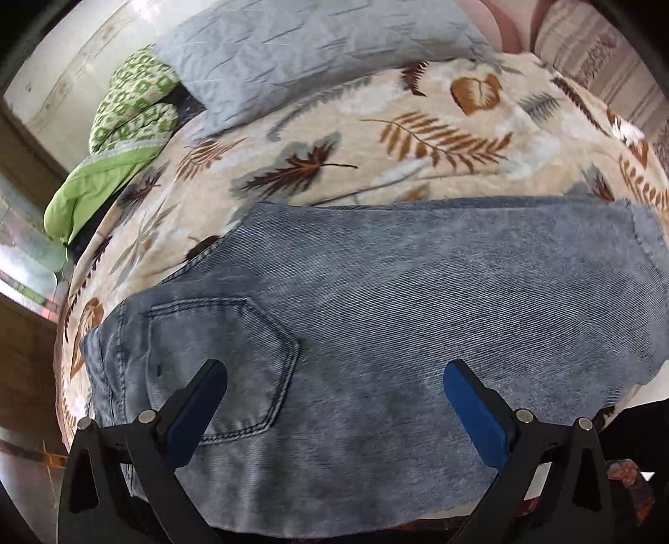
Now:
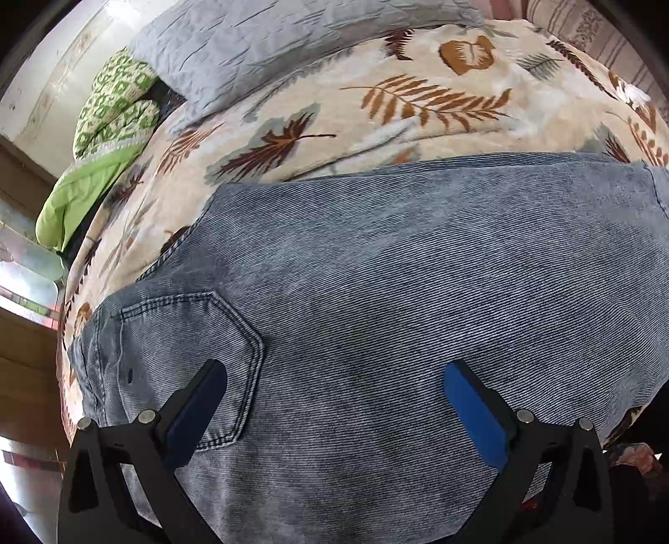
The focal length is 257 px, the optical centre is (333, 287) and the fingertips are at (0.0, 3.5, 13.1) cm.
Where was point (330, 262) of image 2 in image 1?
[356, 280]
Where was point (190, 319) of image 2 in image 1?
[225, 321]
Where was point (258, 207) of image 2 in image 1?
[291, 227]
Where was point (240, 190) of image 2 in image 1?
[276, 211]
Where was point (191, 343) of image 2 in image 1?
[226, 342]
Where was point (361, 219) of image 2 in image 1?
[382, 246]
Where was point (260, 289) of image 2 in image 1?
[294, 298]
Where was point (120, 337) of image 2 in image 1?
[148, 333]
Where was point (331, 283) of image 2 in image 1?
[358, 298]
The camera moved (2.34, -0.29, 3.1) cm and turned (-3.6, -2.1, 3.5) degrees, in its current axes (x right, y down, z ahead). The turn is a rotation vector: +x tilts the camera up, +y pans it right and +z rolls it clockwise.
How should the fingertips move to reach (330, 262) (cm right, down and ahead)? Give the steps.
Match in image 1: (356, 280)
Lens distortion: small
With the camera's turn undone = (356, 280) rotated by (3.6, 2.1, -3.5) degrees = (365, 262)
Disparity in x = 365 - 330 = 35 px
Pixels from centre = 365 - 333 = 32 px
Depth = (focal length * move right - pixels from centre * move ahead) / disparity = (257 * 2.34 - 32 * 3.1) / 35 = (601.38 - 99.2) / 35 = 502.18 / 35 = 14.3 cm
Right of the camera = (x - centre x) * depth / focal length = (330 - 333) * 14.3 / 257 = -0.2 cm
Down from the camera = (y - centre y) * depth / focal length = (262 - 287) * 14.3 / 257 = -1.4 cm
Offset = (right, down, depth) - fingertips = (-0.2, -1.4, 14.3) - (0.0, 3.5, 13.1) = (-0.2, -4.9, 1.2) cm
Between the fingers? no
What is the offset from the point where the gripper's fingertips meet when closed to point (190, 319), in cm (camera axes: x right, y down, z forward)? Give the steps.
Match in image 1: (225, 321)
Lens distortion: too large to triangulate
Depth: about 15.4 cm
Right of the camera: about -9.7 cm
Down from the camera: about 2.2 cm
Offset = (right, down, depth) - fingertips = (-9.7, 2.2, 15.4) - (0.0, 3.5, 13.1) = (-9.7, -1.3, 2.3) cm
Between the fingers? no
